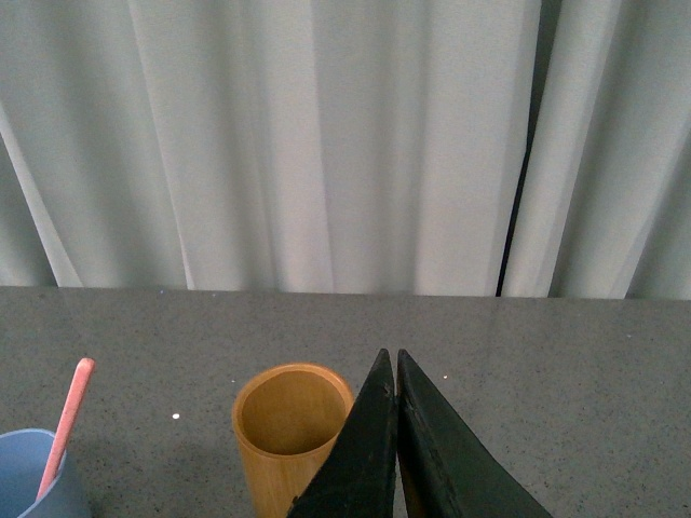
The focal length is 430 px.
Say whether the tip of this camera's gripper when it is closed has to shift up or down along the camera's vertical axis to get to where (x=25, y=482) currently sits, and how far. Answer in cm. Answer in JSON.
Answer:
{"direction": "down", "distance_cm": 13.5}

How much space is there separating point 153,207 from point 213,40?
25.3 centimetres

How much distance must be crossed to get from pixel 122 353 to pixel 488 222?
1.613 ft

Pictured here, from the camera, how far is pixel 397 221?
59.7cm

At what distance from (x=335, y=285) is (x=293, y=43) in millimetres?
321

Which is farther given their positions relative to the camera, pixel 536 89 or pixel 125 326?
pixel 125 326

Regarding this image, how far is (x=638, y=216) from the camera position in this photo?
0.551 meters

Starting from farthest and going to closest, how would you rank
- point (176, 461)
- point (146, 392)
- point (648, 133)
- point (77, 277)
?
point (77, 277) → point (648, 133) → point (146, 392) → point (176, 461)

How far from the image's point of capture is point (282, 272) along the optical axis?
2.117ft

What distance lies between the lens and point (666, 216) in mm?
583

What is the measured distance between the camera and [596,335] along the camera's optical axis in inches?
21.49

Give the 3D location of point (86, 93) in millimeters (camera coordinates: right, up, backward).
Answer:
(-322, 213, -529)

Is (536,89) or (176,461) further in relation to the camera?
(536,89)

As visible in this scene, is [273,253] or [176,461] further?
[273,253]

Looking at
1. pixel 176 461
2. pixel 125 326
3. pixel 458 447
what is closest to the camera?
pixel 458 447

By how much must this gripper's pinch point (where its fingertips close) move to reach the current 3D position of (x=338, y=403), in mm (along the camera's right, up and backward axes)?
(-14, -76, -205)

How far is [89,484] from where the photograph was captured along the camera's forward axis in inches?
14.80

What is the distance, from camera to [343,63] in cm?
47.1

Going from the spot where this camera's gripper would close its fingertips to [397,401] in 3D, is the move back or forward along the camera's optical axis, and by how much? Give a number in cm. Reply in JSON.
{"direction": "back", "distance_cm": 1.9}

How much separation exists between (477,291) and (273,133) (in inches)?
14.16

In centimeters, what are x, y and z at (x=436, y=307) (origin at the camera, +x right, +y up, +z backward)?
(12.7, -6.0, -60.3)

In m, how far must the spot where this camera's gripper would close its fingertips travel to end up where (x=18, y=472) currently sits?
0.337

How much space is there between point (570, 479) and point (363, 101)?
437 mm

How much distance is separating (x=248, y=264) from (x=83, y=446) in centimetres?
30.9

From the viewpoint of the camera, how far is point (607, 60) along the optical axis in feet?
1.593

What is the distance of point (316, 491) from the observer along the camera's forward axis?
61mm

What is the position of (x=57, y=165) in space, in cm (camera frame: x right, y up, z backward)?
(-37.4, 12.8, -55.2)
